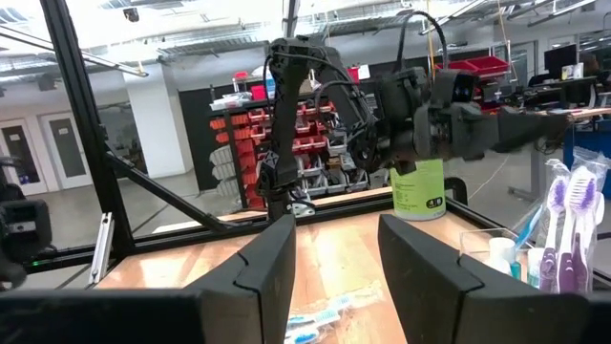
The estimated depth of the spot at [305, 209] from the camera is 0.7 metres.
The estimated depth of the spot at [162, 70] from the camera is 5.3 metres.
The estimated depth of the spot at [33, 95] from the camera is 4.7 metres.
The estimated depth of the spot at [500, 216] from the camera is 2.6 metres.
